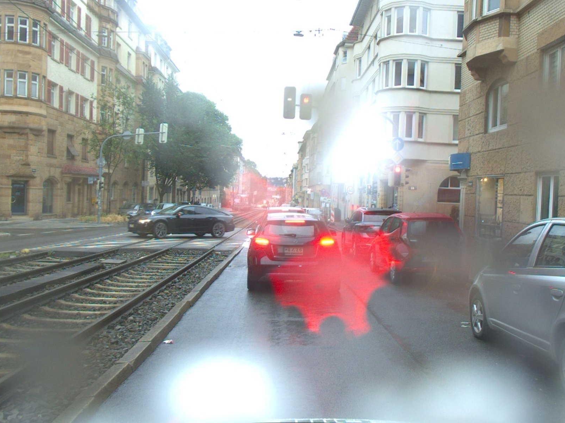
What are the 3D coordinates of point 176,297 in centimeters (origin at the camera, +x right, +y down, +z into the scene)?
(-181, 140, 977)

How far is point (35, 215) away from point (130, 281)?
2901cm

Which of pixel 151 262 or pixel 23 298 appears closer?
pixel 23 298

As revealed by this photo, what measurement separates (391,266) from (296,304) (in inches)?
117

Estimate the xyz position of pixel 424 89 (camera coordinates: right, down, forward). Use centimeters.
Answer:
(924, -760, 3679)

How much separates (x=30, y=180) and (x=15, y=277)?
29.0 metres

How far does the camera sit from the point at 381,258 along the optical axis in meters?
13.6

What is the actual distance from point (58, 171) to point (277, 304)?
35801mm

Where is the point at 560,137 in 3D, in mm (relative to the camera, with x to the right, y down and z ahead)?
(6939, -1768, 14067)

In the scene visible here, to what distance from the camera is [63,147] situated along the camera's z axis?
1677 inches

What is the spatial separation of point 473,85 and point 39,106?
92.4 ft

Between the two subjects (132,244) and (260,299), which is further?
(132,244)

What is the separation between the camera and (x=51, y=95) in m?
40.0

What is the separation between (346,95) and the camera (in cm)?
5935

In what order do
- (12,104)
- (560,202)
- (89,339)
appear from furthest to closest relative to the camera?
(12,104)
(560,202)
(89,339)

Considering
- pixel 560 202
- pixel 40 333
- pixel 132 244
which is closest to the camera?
pixel 40 333

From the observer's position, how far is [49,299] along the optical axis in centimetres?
928

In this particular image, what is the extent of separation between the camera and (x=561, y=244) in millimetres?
5438

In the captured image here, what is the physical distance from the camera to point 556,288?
5.03 m

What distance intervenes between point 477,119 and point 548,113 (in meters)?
5.04

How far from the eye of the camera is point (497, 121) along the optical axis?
19377 millimetres

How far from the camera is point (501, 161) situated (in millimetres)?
17799

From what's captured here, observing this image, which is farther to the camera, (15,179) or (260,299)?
(15,179)
